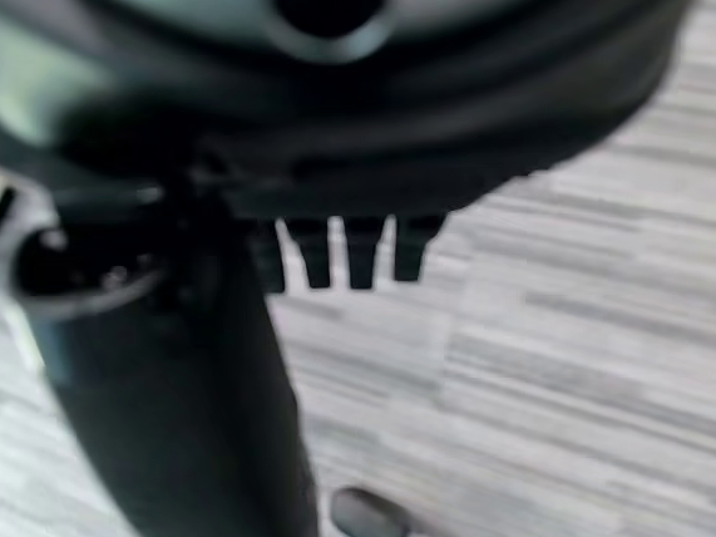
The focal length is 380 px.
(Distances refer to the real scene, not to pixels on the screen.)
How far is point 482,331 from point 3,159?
59.0 cm

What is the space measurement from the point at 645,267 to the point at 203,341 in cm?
70.2

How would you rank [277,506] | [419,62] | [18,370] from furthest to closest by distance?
1. [18,370]
2. [277,506]
3. [419,62]

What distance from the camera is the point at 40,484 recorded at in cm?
64.1

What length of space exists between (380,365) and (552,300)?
28.4 cm

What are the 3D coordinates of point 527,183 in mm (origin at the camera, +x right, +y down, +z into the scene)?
(291, -145, 663)

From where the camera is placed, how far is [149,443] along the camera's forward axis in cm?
6.1

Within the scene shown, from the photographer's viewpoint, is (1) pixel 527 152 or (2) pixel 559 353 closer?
(1) pixel 527 152

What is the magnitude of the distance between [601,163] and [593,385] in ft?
1.227

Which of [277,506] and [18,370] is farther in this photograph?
[18,370]

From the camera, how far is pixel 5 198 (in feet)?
2.685

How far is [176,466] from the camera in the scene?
0.063 m

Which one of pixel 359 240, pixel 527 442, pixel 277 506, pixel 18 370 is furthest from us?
pixel 18 370

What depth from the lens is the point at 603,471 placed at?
493 millimetres

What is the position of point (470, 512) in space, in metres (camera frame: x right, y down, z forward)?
(0.153, 0.331, 0.498)

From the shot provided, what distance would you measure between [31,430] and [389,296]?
27.76 inches

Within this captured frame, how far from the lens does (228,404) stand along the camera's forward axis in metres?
0.065

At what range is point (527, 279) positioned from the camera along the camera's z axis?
0.603 meters

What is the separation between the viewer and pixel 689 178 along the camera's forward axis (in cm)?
62.7

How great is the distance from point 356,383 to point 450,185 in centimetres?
55.0

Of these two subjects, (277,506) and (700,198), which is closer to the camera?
(277,506)

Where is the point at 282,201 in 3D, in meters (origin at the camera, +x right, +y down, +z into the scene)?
(-0.013, -0.012, 0.068)

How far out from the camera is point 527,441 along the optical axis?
519 mm
